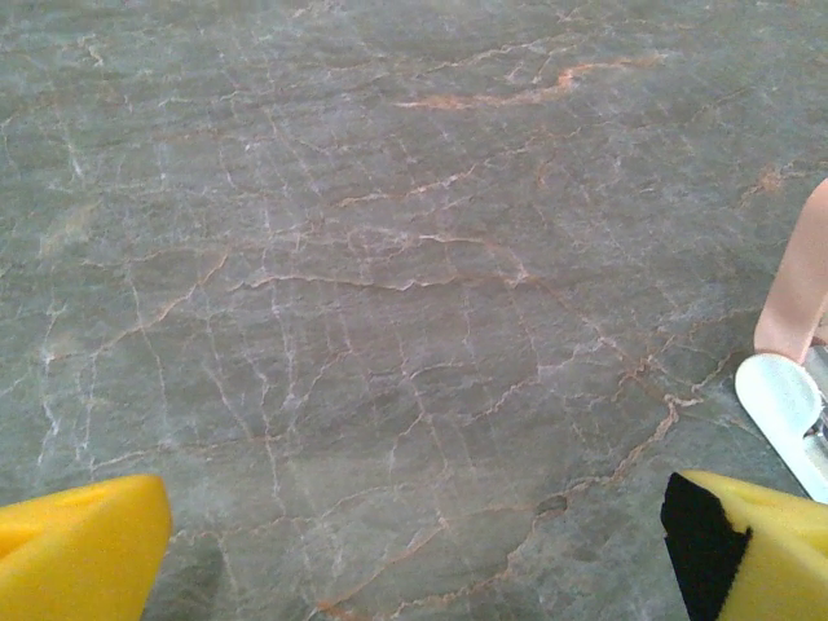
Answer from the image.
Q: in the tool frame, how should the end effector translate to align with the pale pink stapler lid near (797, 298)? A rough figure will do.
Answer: right: 11 centimeters and up: 1 centimeter
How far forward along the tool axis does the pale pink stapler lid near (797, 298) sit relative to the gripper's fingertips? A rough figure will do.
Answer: approx. 7 centimeters
